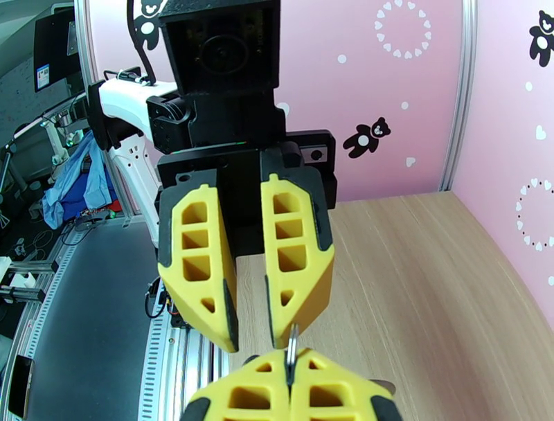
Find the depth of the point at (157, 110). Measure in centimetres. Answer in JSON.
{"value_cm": 24.3}
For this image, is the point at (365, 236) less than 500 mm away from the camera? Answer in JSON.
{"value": false}
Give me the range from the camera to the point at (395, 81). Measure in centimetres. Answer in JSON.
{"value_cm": 70.2}
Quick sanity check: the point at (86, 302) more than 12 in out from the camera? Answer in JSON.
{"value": true}
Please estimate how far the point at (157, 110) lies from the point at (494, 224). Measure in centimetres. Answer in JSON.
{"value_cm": 83.2}
